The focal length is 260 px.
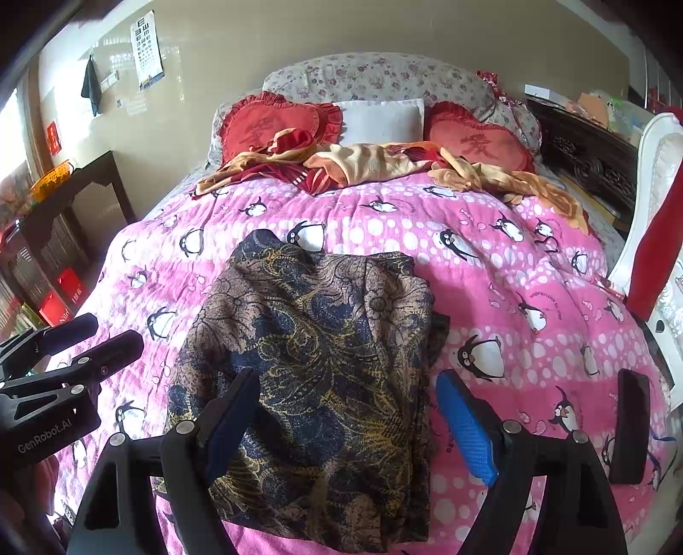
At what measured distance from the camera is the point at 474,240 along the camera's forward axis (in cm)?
30.8

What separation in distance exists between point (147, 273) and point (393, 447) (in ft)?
1.363

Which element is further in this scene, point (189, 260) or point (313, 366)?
point (189, 260)

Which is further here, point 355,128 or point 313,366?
point 355,128

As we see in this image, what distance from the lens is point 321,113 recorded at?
64.4 cm

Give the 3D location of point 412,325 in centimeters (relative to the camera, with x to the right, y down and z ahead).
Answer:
(5.5, 1.8, 20.7)

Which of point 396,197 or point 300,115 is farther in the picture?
point 300,115

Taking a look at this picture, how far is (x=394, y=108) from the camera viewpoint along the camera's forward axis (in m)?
0.666

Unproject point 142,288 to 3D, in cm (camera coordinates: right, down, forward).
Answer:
(-30.1, -2.2, 30.9)

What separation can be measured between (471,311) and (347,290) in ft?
0.434

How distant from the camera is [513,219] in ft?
1.056

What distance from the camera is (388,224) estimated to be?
0.995 ft

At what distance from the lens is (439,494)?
152mm

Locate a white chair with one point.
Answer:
(653, 205)

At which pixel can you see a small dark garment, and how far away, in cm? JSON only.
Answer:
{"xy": [324, 350], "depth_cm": 20.4}

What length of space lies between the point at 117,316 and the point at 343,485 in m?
0.369

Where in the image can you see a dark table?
(67, 200)

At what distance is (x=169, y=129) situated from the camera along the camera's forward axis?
965 mm

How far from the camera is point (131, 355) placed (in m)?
0.111

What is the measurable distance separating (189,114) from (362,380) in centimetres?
151.6
